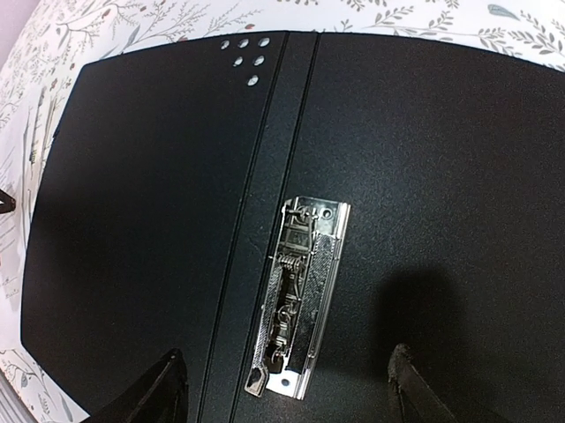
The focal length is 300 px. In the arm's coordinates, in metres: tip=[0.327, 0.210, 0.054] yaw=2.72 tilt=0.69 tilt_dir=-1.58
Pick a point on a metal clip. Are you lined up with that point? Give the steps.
Metal clip: pixel (296, 295)
Spot straight below the gripper: (315, 337)
Error right in the picture: about -0.009 m
Error up in the picture: about 0.020 m
Picture right, in the arm's axes = (cos(yaw), sin(yaw)) = (cos(2.72), sin(2.72)) = (-0.912, 0.409)
Picture up, in the arm's axes = (-sin(yaw), cos(yaw)) = (-0.409, -0.912)
Move = error right * picture right + error up * picture up = -0.009 * (-0.912, 0.409) + 0.020 * (-0.409, -0.912) = (0.000, -0.022) m
Target = tip + move = (0.327, 0.210) + (0.000, -0.022) = (0.327, 0.188) m
Distance to move = sqrt(0.000^2 + (-0.022)^2) = 0.022 m
Lined up (within 0.02 m)? 0.022 >= 0.02, so no
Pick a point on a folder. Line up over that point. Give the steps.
Folder: pixel (441, 132)
Spot straight below the gripper: (315, 337)
Error right in the picture: about 0.068 m
Error up in the picture: about 0.094 m
Picture right, in the arm's axes = (cos(yaw), sin(yaw)) = (cos(2.72), sin(2.72)) = (-0.912, 0.409)
Picture up, in the arm's axes = (-sin(yaw), cos(yaw)) = (-0.409, -0.912)
Move = error right * picture right + error up * picture up = 0.068 * (-0.912, 0.409) + 0.094 * (-0.409, -0.912) = (-0.100, -0.058) m
Target = tip + move = (0.327, 0.210) + (-0.100, -0.058) = (0.227, 0.152) m
Distance to move = sqrt((-0.100)^2 + (-0.058)^2) = 0.116 m
Already lined up (within 0.02 m)? 0.116 >= 0.02, so no
